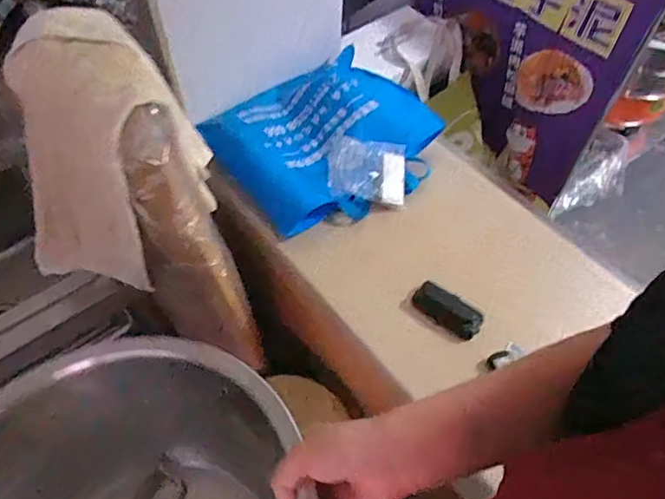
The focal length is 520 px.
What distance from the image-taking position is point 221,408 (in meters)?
0.596

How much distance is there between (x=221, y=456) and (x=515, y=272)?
61.4 centimetres

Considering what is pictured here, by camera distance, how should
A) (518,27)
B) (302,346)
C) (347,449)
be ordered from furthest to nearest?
(518,27) → (302,346) → (347,449)

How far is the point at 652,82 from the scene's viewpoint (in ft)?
5.865

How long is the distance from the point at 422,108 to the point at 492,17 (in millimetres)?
570

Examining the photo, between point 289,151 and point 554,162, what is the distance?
1104mm

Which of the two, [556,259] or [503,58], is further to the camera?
[503,58]

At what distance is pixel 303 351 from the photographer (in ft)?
3.488

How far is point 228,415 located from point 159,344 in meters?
0.130

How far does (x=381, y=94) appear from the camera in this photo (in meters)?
1.060

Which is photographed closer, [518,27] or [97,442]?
[97,442]

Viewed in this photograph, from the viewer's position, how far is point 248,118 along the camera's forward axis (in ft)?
3.526

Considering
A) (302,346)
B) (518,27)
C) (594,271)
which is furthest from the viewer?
(518,27)

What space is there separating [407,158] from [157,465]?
697 millimetres

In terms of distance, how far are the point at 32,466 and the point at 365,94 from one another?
84.8 centimetres

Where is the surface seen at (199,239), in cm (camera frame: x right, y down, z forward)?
(-17.3, -1.3, 66.4)

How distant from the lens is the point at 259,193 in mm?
966

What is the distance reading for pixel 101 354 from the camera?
20.81 inches

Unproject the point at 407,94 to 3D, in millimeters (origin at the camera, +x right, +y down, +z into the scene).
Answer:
(151, -318, 1081)

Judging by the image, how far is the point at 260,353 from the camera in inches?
40.33

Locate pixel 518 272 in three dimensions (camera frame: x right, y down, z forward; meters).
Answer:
(0.332, 0.042, 0.952)

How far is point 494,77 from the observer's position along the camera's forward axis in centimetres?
152.2

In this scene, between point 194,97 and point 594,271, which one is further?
point 194,97
